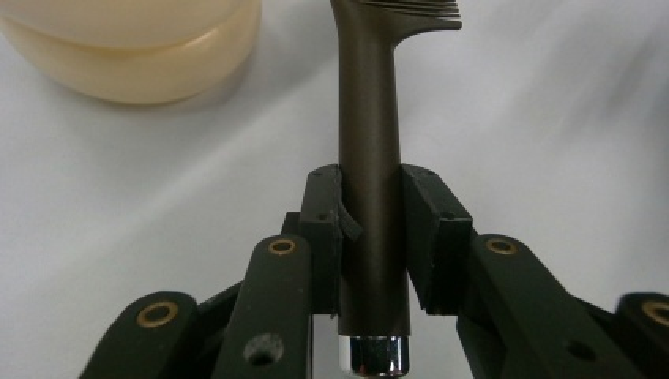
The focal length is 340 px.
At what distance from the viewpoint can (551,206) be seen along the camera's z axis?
18.5cm

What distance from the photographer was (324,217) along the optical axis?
0.08 m

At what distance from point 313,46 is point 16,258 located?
0.16 metres

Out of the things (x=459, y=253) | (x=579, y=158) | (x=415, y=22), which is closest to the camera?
(x=459, y=253)

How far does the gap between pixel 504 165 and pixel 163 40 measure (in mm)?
171

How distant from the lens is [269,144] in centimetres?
15.9

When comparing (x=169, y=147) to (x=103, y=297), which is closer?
(x=103, y=297)

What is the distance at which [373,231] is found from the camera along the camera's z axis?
3.51 inches

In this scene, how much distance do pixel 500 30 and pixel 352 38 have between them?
0.17 m

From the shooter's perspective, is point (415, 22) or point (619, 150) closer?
point (415, 22)

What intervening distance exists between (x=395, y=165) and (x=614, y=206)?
179 mm

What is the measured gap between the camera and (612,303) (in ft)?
0.56

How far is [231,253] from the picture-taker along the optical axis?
5.45 inches

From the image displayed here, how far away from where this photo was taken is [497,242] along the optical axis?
71mm

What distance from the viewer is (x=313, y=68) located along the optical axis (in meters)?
0.18

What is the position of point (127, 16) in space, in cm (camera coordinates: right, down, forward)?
(-6.3, -5.3, 10.4)

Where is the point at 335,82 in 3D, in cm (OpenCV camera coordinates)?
(0.0, -5.7, 18.1)

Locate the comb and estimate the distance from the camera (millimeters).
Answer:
(371, 149), 90 millimeters
